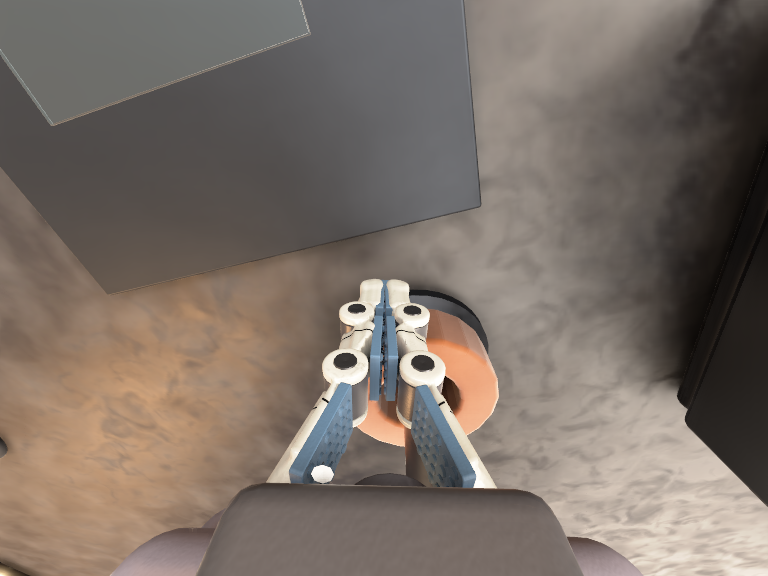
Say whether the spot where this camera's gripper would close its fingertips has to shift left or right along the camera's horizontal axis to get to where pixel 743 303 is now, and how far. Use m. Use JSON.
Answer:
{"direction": "right", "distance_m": 0.201}

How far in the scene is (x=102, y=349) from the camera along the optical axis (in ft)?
0.77

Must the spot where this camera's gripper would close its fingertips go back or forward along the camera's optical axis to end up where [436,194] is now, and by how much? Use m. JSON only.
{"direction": "forward", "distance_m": 0.020}

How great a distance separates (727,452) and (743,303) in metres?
0.11

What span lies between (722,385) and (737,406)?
1.3cm

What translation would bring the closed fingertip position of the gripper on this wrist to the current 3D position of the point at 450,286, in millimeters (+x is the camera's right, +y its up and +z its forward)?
(46, 14, 58)

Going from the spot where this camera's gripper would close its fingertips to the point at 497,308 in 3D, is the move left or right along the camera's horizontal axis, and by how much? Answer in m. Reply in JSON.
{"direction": "right", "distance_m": 0.082}

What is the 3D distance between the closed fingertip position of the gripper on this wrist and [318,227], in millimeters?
71

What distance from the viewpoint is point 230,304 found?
21.0cm

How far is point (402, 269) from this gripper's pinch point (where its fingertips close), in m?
0.06

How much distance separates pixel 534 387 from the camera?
0.24m

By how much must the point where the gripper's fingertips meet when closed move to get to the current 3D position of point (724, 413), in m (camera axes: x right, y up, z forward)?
(0.220, -0.068, 0.043)

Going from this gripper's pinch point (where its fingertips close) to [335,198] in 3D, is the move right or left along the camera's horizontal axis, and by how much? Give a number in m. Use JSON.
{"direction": "left", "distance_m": 0.028}

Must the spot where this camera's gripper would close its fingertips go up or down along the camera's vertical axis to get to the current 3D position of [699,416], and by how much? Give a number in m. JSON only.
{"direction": "down", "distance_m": 0.079}

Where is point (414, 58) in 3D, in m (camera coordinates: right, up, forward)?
(0.014, 0.106, 0.130)

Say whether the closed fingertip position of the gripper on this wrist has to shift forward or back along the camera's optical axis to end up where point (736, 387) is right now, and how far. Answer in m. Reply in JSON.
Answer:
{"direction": "forward", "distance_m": 0.032}

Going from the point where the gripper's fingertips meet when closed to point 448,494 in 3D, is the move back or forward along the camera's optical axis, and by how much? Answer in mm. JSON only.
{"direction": "back", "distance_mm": 113}

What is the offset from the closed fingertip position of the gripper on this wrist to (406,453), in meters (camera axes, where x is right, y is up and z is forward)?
(0.012, -0.074, 0.008)

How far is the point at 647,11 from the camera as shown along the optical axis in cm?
12.6
